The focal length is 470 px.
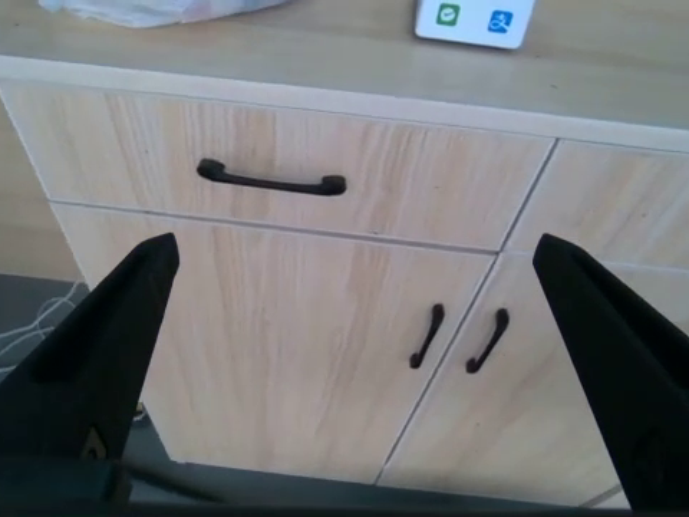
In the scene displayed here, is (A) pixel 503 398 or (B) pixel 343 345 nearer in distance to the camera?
(B) pixel 343 345

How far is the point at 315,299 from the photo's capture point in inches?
21.56

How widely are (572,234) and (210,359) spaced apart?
0.481 meters

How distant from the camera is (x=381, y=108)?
36.6 centimetres

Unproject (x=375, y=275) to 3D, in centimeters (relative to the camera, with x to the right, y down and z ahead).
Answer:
(3.2, 1.8, 50.9)

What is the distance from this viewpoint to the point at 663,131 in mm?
373

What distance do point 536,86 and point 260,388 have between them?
0.546 metres

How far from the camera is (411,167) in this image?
40.5 cm

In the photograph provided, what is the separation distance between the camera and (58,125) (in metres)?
0.396

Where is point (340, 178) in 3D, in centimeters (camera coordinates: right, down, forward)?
(-0.3, -6.7, 41.4)

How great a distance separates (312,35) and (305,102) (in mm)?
95

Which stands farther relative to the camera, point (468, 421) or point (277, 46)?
point (468, 421)

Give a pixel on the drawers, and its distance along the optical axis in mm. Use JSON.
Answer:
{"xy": [277, 160], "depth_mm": 407}

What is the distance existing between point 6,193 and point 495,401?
117.2 centimetres

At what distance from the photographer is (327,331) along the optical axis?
0.595m

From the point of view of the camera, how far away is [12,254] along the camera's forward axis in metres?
1.304

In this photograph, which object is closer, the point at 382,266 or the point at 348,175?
the point at 348,175

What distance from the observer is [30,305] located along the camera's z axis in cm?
130.9
